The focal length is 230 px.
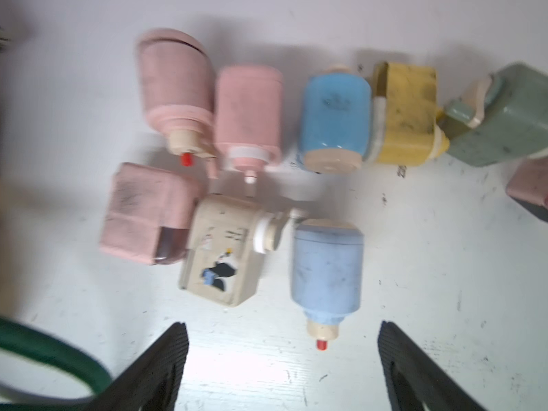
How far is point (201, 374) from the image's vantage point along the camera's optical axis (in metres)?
0.25

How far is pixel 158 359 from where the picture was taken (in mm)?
77

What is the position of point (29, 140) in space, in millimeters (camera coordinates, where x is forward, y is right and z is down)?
(265, -269, -66)

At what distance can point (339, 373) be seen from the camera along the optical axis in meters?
0.24

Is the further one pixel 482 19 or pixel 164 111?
pixel 482 19

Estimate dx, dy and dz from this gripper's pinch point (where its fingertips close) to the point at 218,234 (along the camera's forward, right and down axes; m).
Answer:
(0.106, -0.053, -0.026)

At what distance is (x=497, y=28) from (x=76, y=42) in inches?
19.31

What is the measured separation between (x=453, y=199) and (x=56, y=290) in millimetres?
440

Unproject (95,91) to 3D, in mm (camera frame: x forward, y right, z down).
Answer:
(266, -199, -119)

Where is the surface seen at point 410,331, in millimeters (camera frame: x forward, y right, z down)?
(241, 146, 126)

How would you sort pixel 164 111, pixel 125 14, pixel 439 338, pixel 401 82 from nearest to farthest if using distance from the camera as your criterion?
1. pixel 164 111
2. pixel 401 82
3. pixel 439 338
4. pixel 125 14

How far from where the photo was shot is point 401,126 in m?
0.20

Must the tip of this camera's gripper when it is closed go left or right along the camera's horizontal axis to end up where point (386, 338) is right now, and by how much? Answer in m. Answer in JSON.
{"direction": "right", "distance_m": 0.039}

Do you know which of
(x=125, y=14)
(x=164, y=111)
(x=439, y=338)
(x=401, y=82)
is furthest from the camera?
(x=125, y=14)

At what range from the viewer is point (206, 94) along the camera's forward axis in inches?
7.26

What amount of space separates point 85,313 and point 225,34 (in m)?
0.32

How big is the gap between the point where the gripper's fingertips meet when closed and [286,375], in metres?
0.19

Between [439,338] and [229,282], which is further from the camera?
[439,338]

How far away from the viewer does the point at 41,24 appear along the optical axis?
27.2cm

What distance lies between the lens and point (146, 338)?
0.25 meters

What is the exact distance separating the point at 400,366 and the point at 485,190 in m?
0.27

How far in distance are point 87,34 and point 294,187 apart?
0.943 ft

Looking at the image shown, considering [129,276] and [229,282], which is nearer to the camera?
[229,282]

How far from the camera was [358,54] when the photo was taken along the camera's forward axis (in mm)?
260

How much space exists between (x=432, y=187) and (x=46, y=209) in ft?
1.39

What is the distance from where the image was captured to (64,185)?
26.1 cm

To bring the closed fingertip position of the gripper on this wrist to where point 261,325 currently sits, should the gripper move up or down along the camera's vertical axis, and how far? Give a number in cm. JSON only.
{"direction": "down", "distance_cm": 6.9}
